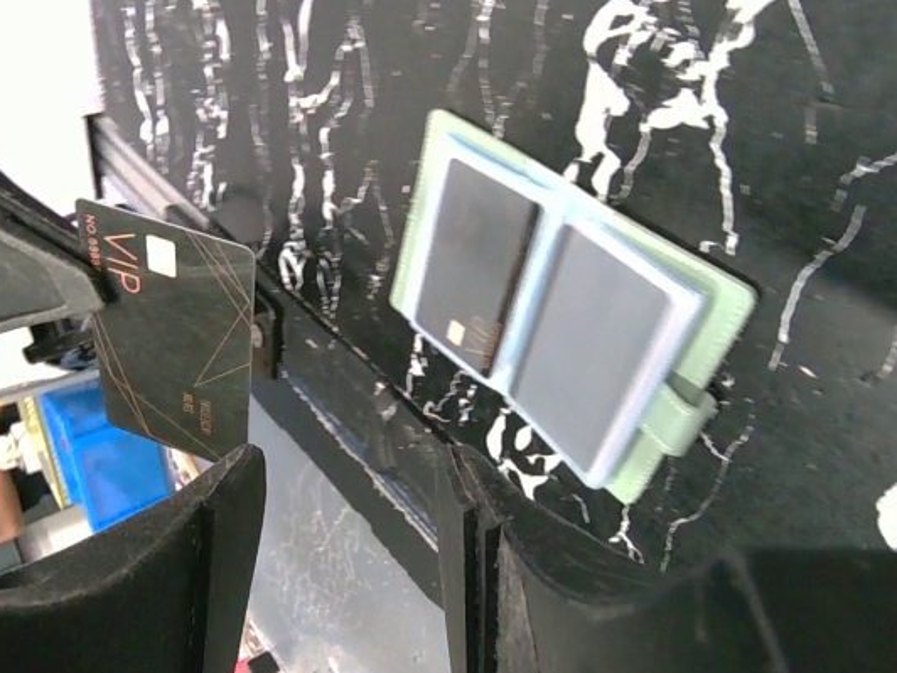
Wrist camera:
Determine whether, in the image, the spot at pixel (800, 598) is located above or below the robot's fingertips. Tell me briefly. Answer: In the image, the spot at pixel (800, 598) is below the robot's fingertips.
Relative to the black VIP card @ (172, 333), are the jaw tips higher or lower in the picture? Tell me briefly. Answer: The jaw tips are lower in the picture.
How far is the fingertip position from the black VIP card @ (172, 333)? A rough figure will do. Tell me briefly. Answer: That's about 3 inches.
